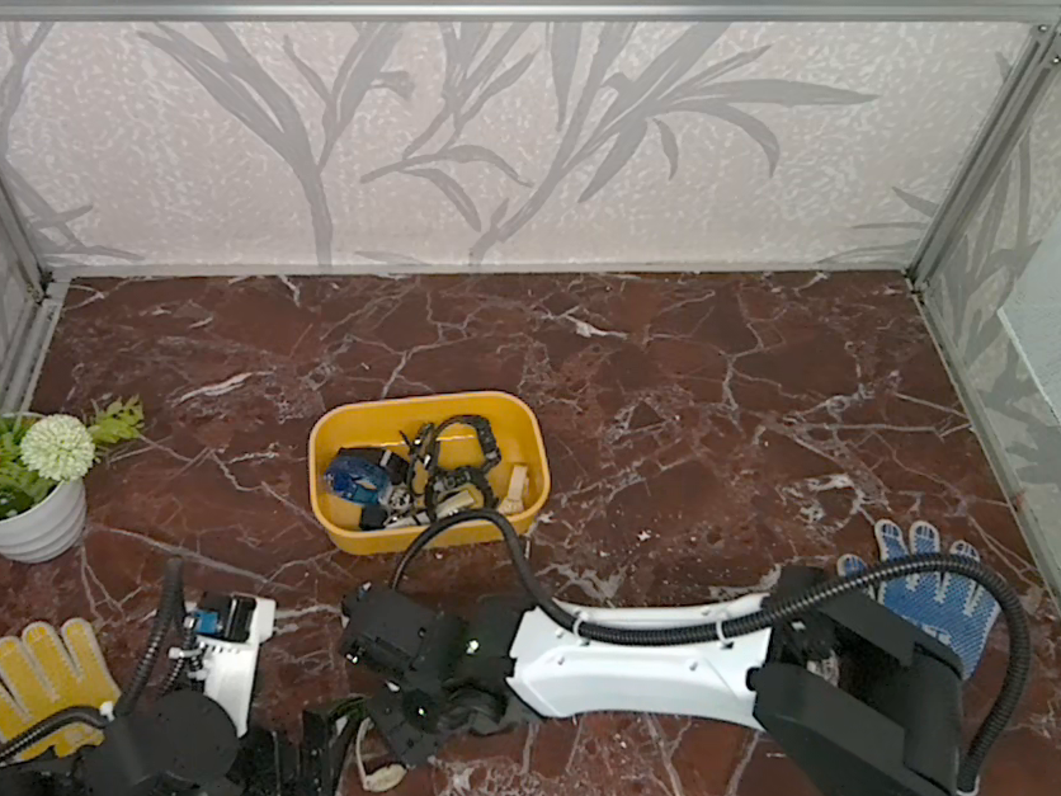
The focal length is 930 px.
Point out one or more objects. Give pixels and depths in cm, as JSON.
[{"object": "blue translucent watch", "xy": [362, 475], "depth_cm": 97.4}, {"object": "potted artificial flower plant", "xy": [17, 489], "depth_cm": 90.1}]
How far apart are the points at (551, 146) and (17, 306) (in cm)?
73.6
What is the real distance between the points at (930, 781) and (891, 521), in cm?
56.7
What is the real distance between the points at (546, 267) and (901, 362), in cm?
45.5
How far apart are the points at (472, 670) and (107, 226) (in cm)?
83.6
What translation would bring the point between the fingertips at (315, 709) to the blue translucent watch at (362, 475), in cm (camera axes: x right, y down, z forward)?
1.6, -15.1, 24.5
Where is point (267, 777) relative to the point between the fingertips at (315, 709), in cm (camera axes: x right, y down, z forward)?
-1.8, 0.6, -10.4
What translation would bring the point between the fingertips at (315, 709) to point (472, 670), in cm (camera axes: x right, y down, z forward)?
11.9, -6.6, -10.7
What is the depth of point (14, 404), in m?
1.13
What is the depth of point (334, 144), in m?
1.13
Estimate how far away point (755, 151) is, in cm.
113.9
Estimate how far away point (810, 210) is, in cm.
121.4
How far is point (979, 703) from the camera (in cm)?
87.7
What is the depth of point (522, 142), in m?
1.13
